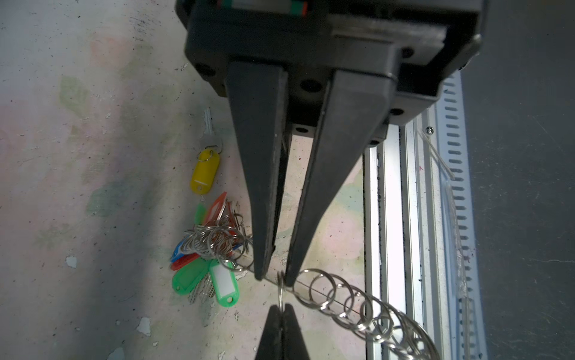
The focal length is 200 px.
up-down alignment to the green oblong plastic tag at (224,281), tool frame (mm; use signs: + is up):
-69
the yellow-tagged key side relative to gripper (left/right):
left
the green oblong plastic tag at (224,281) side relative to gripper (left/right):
left
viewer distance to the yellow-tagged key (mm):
220
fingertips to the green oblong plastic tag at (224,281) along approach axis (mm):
80
